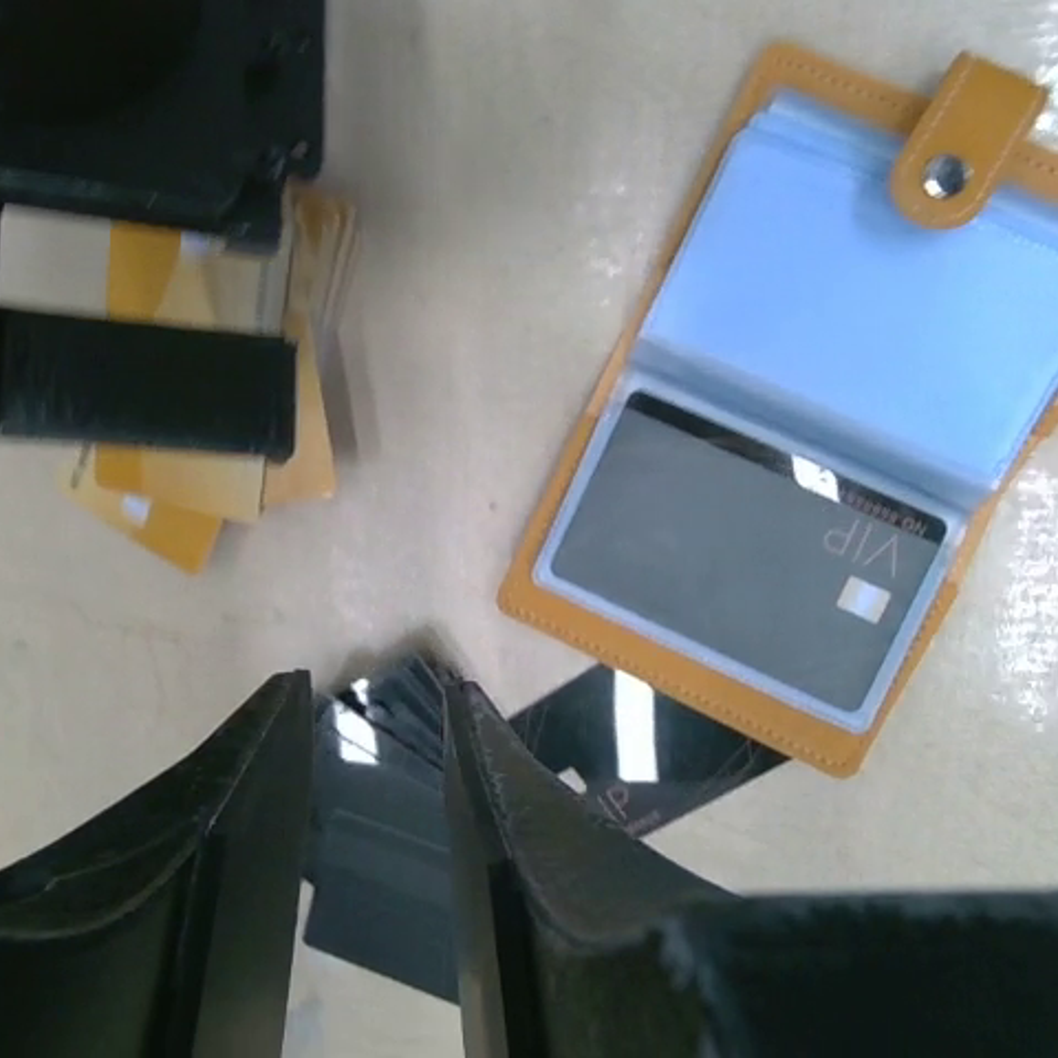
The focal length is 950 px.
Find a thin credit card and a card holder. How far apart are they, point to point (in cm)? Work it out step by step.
Thin credit card: at (757, 552), depth ≈ 24.1 cm
Card holder: at (907, 270), depth ≈ 22.3 cm
Difference in the image plane ≈ 7.4 cm
Depth difference = 24.1 - 22.3 = 1.8 cm
Straight-line distance = √(difference in the image plane² + depth difference²) = √(7.4² + 1.8²) = 7.6 cm
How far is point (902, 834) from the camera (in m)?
0.270
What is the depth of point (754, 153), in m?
0.226
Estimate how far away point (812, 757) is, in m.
0.245
